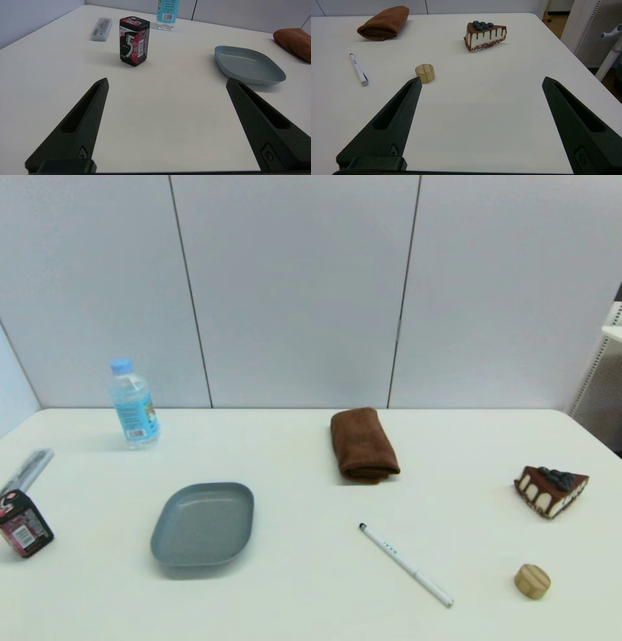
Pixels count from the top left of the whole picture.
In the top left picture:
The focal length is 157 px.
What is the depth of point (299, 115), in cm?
26.3
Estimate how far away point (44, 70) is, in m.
0.270
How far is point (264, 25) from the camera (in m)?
0.589
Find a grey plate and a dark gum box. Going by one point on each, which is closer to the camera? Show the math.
Grey plate: pixel (249, 65), depth: about 36.8 cm
Dark gum box: pixel (134, 40), depth: about 27.3 cm
Compare the depths: 27.3 < 36.8
Closer to the camera: dark gum box
